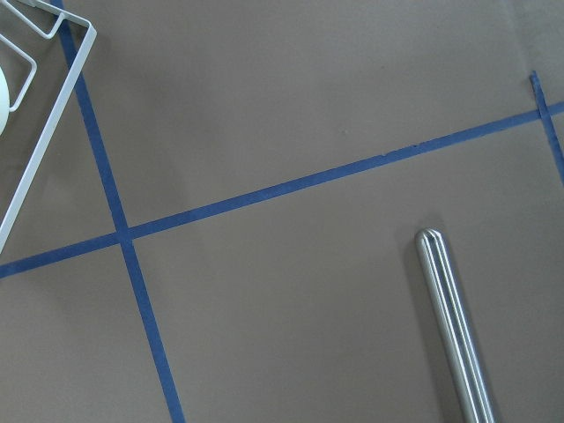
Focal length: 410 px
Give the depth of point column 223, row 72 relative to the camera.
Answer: That's 35.8 centimeters.
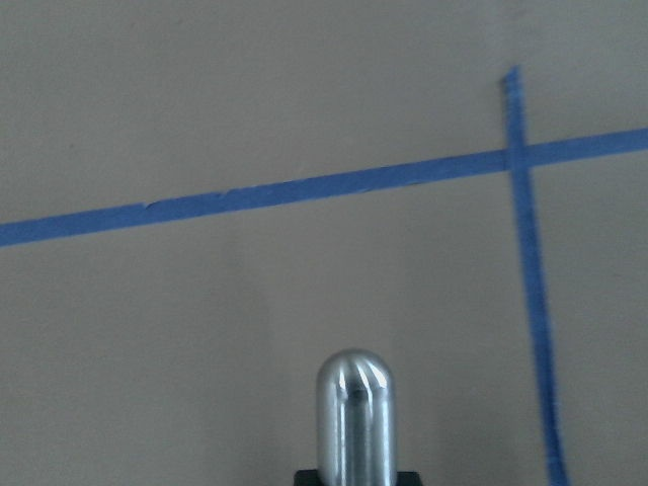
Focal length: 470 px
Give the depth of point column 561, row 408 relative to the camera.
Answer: That's 21.2 centimeters.
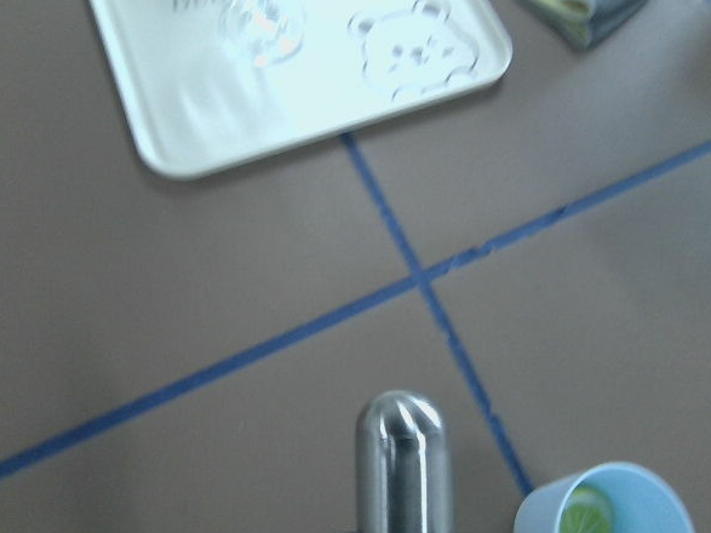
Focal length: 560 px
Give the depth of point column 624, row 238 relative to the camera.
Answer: That's 44.2 centimeters.
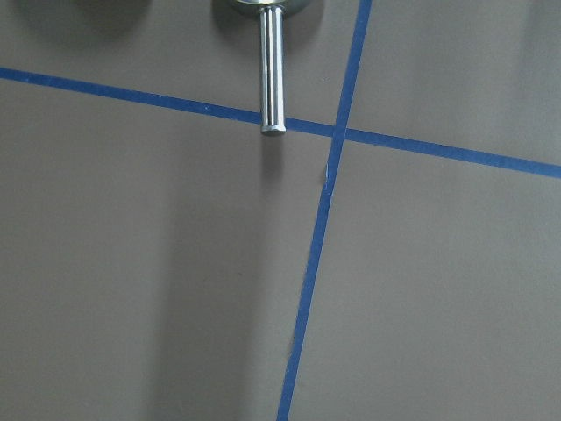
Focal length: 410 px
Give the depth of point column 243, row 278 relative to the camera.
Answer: That's 36.0 centimeters.
